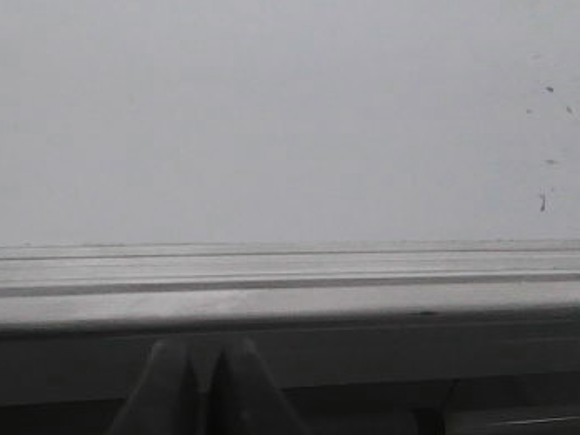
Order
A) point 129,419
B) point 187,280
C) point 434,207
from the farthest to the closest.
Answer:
1. point 434,207
2. point 187,280
3. point 129,419

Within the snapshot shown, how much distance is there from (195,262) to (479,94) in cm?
8.7

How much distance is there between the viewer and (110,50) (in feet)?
0.622

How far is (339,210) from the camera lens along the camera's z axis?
0.204 m

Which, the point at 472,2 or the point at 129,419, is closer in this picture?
the point at 129,419

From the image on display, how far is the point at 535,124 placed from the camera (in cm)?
22.3

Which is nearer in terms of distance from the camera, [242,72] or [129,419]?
[129,419]

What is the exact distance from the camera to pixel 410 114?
8.36 inches

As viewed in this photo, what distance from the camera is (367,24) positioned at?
211mm

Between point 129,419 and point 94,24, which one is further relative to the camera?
point 94,24

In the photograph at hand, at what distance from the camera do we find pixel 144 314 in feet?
0.581

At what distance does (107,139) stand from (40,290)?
38 millimetres

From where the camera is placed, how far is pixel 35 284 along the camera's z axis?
0.174 meters

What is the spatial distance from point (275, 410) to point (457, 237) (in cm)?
13.1

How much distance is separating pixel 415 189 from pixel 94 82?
84 millimetres

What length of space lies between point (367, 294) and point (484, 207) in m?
0.042

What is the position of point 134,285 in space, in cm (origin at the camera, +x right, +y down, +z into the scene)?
(-3.5, 1.5, 18.1)

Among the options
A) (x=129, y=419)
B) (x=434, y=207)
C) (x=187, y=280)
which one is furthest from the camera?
(x=434, y=207)

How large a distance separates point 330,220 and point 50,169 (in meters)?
0.069

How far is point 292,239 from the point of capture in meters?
0.201

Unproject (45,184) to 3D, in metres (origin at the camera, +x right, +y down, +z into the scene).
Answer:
(-0.056, -0.008, 0.184)

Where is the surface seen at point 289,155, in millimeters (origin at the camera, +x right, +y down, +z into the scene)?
(0, -15, 201)

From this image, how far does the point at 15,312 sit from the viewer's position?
169 millimetres
